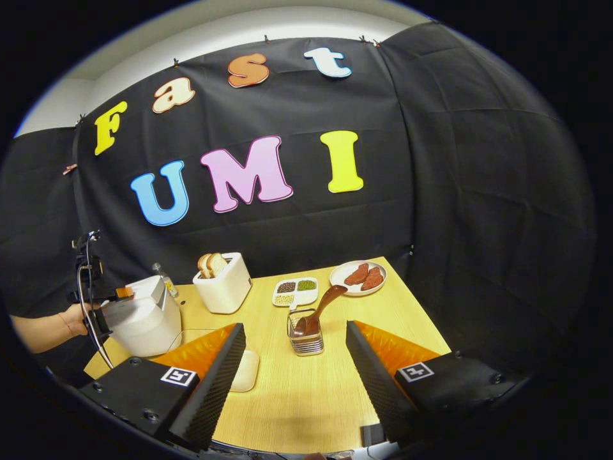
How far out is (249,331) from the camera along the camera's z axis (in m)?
0.533

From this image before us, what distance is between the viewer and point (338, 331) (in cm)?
48.5

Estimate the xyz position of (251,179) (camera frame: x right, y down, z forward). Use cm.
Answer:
(-23.3, -24.8, 83.7)

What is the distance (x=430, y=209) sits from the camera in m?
0.878

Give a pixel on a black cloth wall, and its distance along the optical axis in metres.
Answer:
(458,191), 0.697 metres

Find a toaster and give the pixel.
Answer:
(222,283)

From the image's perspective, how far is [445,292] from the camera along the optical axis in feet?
2.735

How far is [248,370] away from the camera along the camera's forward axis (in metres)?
0.345

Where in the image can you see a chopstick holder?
[306,342]

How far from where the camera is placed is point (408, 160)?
2.929ft

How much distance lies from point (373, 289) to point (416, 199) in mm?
617

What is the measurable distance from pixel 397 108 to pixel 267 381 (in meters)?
1.325

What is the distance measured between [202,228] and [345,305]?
2.340 feet

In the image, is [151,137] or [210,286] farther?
[151,137]

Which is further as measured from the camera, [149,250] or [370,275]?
[149,250]

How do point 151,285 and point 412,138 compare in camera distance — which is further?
point 412,138

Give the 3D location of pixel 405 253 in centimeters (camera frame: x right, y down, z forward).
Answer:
(55.2, 14.6, 104.3)

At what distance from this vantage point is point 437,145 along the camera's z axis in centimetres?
72.5

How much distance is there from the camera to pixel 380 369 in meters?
0.073

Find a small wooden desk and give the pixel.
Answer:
[292, 395]

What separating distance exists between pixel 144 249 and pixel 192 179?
1.571 feet

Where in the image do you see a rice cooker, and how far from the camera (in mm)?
(142, 317), 356 mm
